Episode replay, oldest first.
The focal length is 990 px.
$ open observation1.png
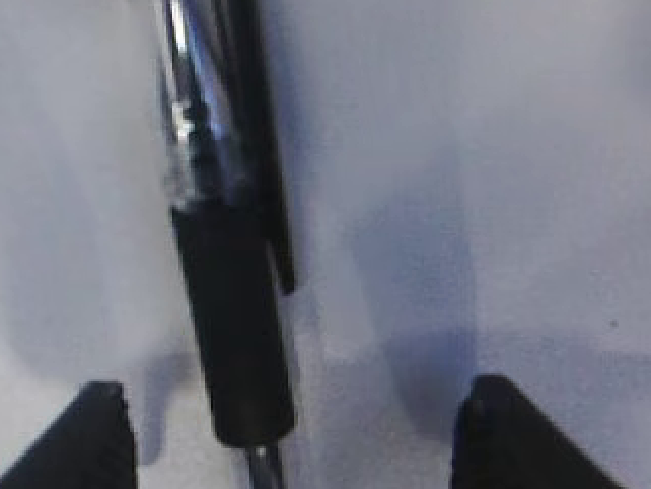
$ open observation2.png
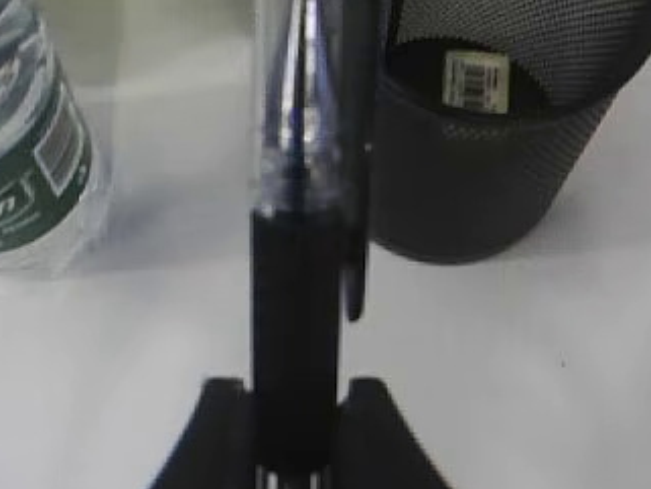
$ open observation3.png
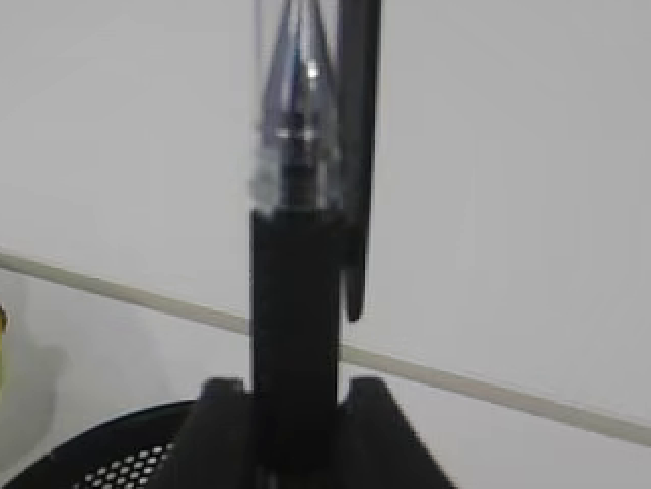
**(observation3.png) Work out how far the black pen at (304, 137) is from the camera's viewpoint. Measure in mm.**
Its depth is about 99 millimetres.

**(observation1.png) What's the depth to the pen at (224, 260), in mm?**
Its depth is about 115 millimetres.

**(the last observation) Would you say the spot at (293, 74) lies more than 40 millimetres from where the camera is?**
Yes.

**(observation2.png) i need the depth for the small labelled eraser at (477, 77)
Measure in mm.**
Maybe 336 millimetres.

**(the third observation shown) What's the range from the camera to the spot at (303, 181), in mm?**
Looks like 100 millimetres.

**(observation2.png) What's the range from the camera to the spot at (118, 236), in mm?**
About 326 millimetres from the camera.

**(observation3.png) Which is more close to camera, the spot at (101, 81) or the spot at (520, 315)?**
It's the spot at (520, 315).

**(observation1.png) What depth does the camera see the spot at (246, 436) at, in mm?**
Approximately 122 millimetres.

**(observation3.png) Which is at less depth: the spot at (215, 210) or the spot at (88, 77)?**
The spot at (215, 210) is nearer the lens.

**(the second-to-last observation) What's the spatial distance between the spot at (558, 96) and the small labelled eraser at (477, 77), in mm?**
It comes to 28 millimetres.

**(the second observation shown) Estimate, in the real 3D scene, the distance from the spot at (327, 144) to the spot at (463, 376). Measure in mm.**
Just about 218 millimetres.

